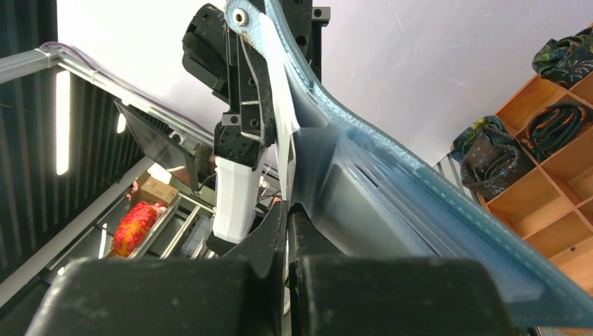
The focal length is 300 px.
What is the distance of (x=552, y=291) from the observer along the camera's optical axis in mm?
75

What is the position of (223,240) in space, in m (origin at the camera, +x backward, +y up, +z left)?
(-0.484, -0.110, 0.111)

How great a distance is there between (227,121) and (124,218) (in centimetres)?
420.0

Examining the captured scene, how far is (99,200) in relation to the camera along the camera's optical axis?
410.5 centimetres

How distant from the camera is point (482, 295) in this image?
3.2cm

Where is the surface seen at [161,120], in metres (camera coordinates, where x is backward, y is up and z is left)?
(-0.753, 0.129, 0.327)

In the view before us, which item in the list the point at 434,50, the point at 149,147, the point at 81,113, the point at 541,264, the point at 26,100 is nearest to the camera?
the point at 541,264

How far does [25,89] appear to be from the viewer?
7.341 feet

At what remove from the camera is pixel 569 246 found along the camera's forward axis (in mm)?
347

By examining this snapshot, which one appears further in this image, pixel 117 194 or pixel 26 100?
pixel 117 194

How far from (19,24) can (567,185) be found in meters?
2.715

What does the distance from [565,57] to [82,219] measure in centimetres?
470.5

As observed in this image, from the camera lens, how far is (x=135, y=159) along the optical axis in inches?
180.01

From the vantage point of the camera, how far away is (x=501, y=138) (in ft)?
1.489

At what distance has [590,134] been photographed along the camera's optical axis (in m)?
0.352

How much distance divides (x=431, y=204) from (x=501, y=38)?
0.600 m

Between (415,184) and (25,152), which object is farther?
(25,152)
